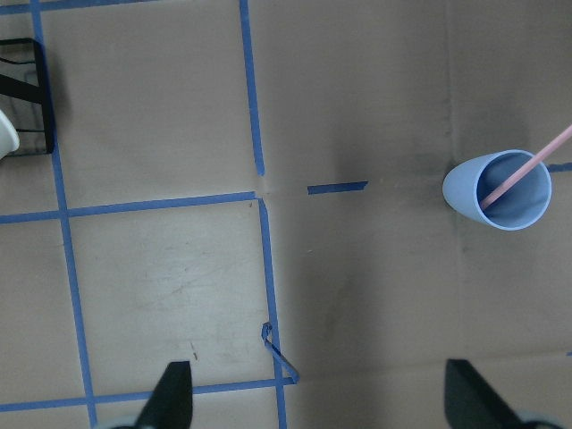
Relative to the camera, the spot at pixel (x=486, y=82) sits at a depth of 49.3 cm.
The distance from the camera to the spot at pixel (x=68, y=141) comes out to 48.9 cm.
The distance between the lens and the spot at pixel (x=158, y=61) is 48.2 cm.
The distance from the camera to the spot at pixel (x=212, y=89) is 48.7 cm.
